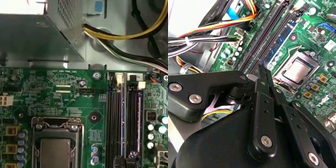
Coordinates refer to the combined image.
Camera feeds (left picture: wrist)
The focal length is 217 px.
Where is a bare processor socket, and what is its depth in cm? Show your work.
Location: (55, 157)
Opposite edges: (39, 156), (69, 156)
Size in the image = 69 - 39 = 30 px
True size ~ 3.0 cm
Depth = focal length * true size / size in the image = 217 * 3.0 / 30 = 21.7 cm
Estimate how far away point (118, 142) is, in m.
0.218
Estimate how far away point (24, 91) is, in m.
0.222
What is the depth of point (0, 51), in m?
0.178
